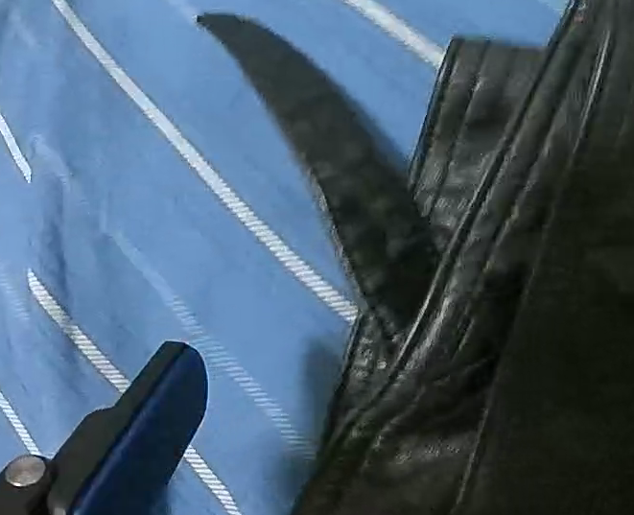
Operator: For this image, determine the depth of pixel (155, 157). Give it in centimeters.
Robot: 16.6
Operator: I want to know how far pixel (398, 174) is from the camera. Give it in centimeters.
Robot: 13.4
Operator: Please tell me the depth of the narrow pointed black strap near (329, 139) as seen from the camera. Give it in centimeters.
Robot: 14.1
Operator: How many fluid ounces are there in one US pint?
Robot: 16 US fluid ounces
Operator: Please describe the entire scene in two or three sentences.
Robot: A black, leather-like item with stitched seams and a pointed flap lies on blue fabric with white stripes. The tip of a dark gripper finger, with a round metal fastener beside it, is visible in the lower left corner.
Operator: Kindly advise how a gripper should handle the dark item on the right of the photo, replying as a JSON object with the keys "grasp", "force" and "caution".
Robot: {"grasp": "Pinch a loose flap or a raised fold", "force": "Gentle but firm", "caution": "Avoid scratching the surface or pulling hard on the seams"}
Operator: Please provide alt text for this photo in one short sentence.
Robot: A black leather-like item rests on striped blue cloth near a gripper finger.
